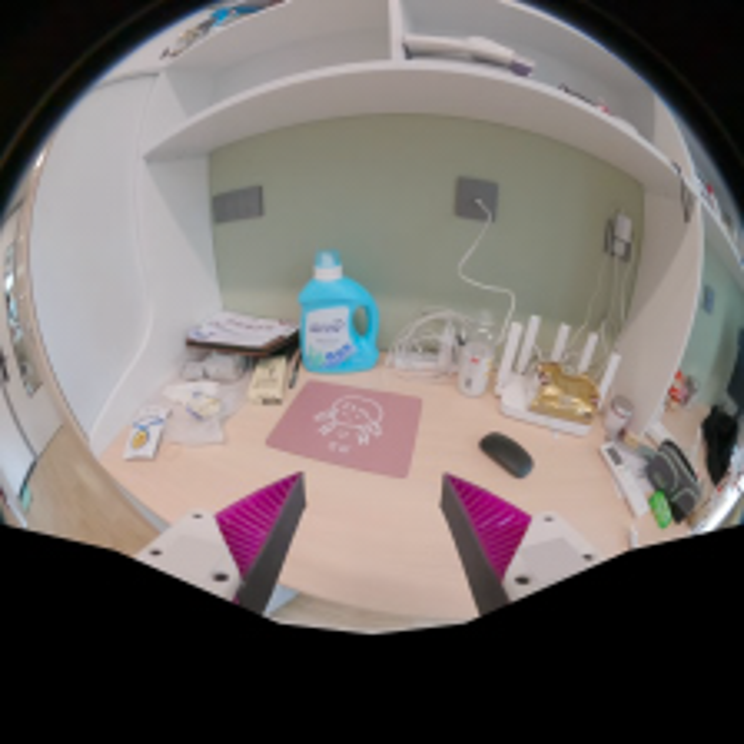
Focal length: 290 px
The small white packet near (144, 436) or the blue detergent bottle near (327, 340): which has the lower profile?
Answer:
small white packet
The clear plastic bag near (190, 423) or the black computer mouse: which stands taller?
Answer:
clear plastic bag
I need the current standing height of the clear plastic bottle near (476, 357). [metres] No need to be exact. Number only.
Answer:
0.18
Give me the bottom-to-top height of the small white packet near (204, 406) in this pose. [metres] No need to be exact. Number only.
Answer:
0.04
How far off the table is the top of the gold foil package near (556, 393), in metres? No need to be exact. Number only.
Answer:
0.11
